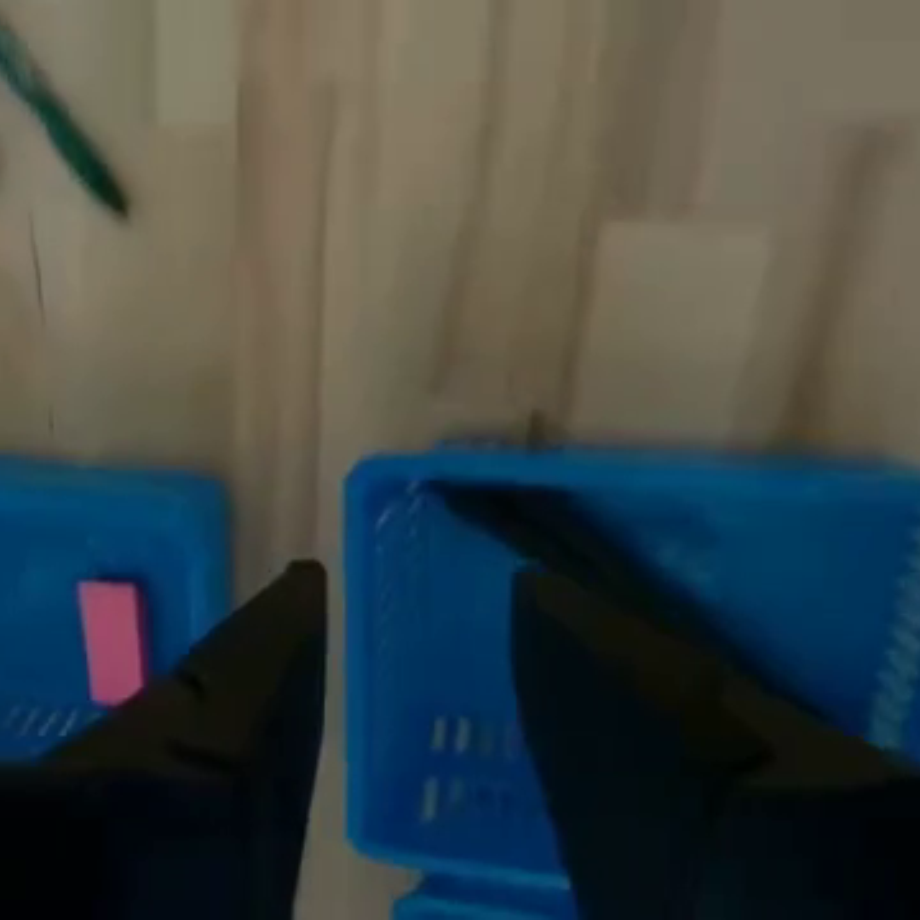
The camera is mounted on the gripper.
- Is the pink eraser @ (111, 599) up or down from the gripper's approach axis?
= down
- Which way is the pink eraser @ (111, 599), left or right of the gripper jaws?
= left
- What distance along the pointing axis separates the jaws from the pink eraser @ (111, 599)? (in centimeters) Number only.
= 13.8
